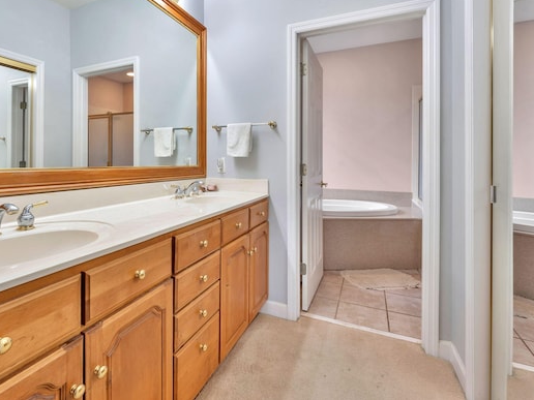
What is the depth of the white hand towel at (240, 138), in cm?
204.1
